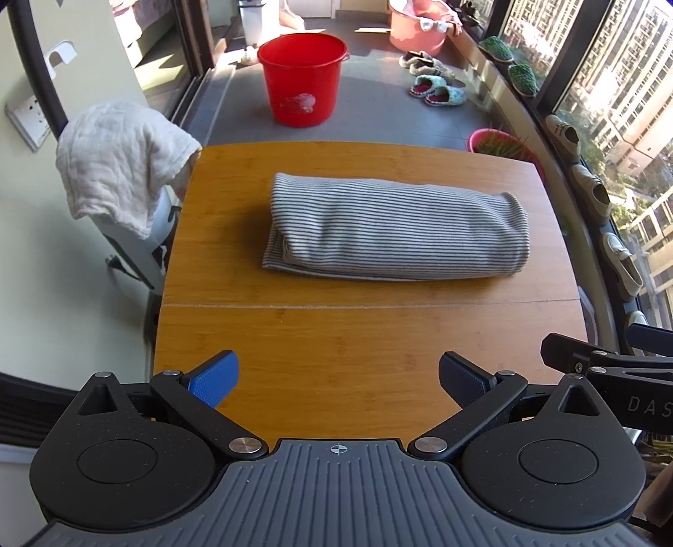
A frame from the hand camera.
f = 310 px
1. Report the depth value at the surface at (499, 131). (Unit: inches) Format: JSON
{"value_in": 42.7}
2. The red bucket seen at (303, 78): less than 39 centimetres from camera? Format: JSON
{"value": false}
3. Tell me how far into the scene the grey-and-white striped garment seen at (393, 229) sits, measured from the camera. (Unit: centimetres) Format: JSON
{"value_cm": 34.2}
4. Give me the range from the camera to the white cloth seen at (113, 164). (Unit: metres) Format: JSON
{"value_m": 0.275}
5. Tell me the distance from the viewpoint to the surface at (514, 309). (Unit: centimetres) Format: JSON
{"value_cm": 37.2}
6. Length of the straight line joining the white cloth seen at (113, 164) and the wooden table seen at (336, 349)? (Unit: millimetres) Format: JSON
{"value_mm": 336}
